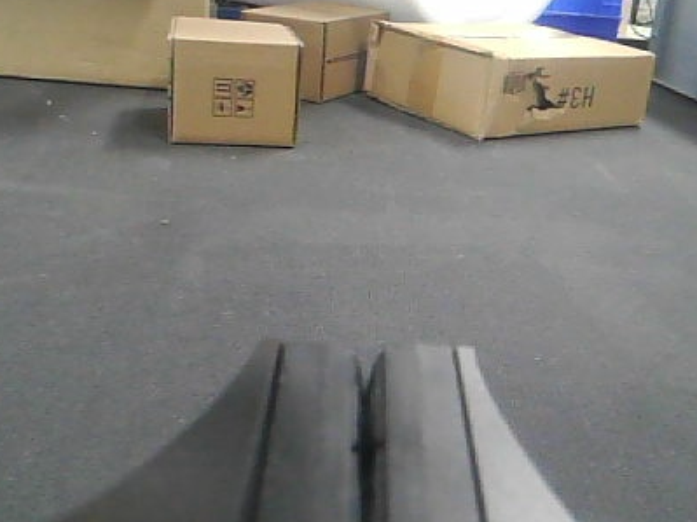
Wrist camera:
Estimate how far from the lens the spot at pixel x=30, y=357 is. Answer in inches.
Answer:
The estimated depth of the spot at pixel x=30, y=357 from the camera is 16.2 in.
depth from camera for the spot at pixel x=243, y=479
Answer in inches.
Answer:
In this image, the depth of the spot at pixel x=243, y=479 is roughly 3.4 in.
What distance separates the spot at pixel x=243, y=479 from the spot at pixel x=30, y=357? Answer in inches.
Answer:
distance from the spot at pixel x=243, y=479 to the spot at pixel x=30, y=357 is roughly 14.0 in
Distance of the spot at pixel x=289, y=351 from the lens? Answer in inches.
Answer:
The camera is separated from the spot at pixel x=289, y=351 by 4.4 in.
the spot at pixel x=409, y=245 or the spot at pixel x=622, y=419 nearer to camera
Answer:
Of the spot at pixel x=409, y=245 and the spot at pixel x=622, y=419, the camera is closer to the spot at pixel x=622, y=419.
